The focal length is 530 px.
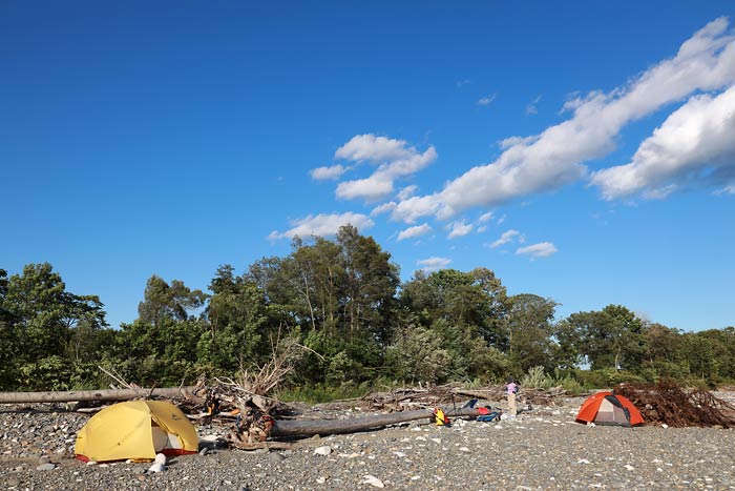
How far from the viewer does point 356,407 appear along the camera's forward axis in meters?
17.5

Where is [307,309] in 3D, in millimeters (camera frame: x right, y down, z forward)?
(-4559, 4836, 39812)

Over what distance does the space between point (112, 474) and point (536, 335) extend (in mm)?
42684

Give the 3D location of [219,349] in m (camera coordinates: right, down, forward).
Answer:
(-7.02, 4.95, 25.09)

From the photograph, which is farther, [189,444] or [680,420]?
[680,420]

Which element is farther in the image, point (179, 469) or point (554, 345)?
point (554, 345)

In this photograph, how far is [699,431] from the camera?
1407cm

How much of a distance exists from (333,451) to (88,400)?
22.0ft

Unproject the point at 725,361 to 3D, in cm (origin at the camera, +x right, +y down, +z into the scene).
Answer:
(3333, 1077, 4916)

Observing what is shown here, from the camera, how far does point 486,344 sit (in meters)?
45.0

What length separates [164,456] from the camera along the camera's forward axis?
28.6ft

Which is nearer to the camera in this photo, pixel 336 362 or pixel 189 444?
pixel 189 444

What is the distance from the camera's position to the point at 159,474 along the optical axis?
318 inches

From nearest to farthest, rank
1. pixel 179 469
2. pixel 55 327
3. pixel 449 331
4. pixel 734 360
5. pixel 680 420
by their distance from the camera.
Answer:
pixel 179 469, pixel 680 420, pixel 55 327, pixel 449 331, pixel 734 360

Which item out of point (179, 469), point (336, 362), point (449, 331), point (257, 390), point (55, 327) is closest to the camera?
point (179, 469)

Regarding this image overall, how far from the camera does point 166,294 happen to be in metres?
43.4

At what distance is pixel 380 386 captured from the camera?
25.4m

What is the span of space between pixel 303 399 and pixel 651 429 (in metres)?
12.0

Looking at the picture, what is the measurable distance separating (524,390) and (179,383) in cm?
1449

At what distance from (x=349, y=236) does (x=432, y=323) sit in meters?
10.3

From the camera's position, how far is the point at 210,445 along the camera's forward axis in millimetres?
10602

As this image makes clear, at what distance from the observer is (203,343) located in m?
24.5

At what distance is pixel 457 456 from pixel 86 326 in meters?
18.3
